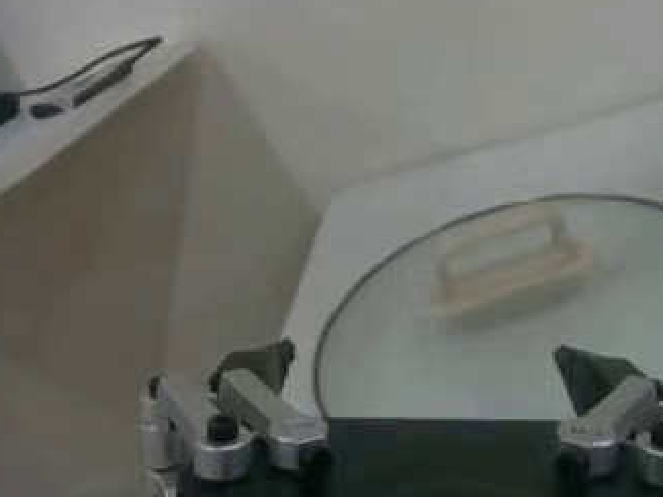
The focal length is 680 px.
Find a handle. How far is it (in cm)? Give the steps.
Pixel: (500, 270)
Edge pixels: (495, 213), (518, 301)
Size in the image = sqrt((518 - 495)^2 + (301 - 213)^2) = 91 px
Physical size: about 5.6 cm
Distance from the camera = focal length * physical size / size in the image = 680 * 5.6 / 91 = 41.8 cm
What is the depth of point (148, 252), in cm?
79.2
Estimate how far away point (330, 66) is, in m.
0.68
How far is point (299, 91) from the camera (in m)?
0.69
